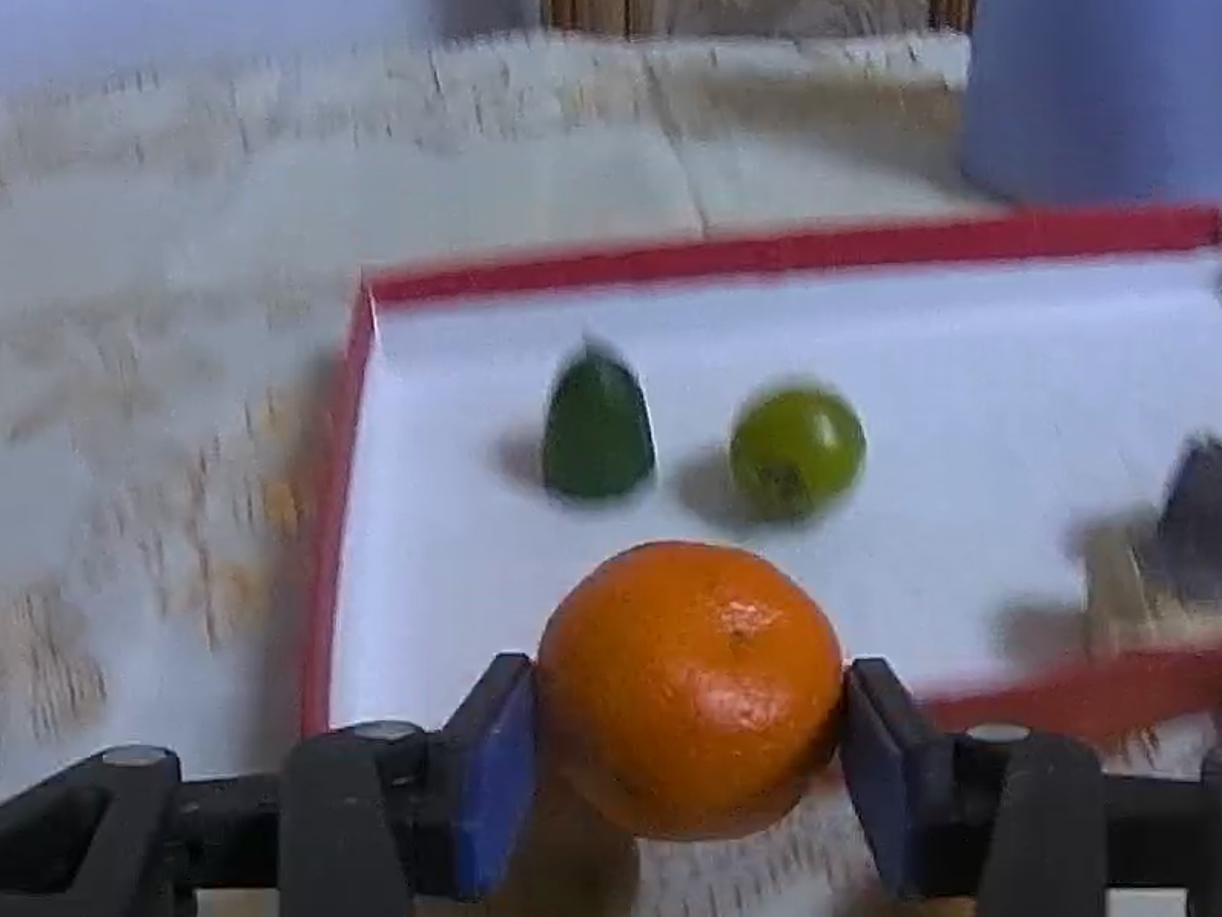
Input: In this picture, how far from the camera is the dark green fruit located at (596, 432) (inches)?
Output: Looks like 11.5 inches.
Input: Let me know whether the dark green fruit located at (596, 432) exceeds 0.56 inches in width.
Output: yep
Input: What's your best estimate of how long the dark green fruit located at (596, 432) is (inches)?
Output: 1.5 inches or so.
